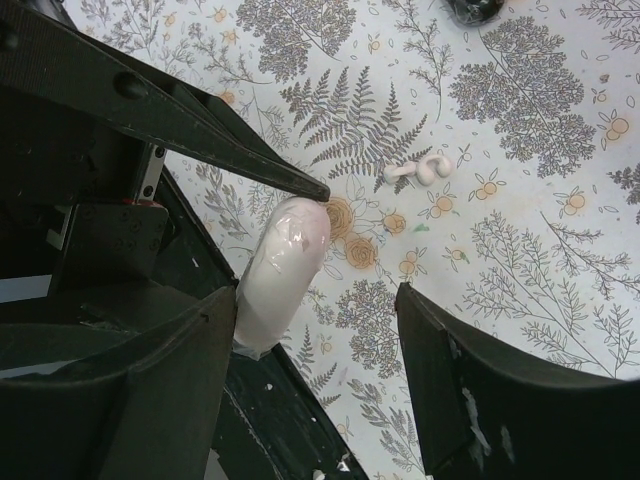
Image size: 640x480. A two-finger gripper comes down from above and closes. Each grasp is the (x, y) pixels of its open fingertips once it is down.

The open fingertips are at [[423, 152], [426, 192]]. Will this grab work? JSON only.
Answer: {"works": true}

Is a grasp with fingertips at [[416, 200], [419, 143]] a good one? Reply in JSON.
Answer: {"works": true}

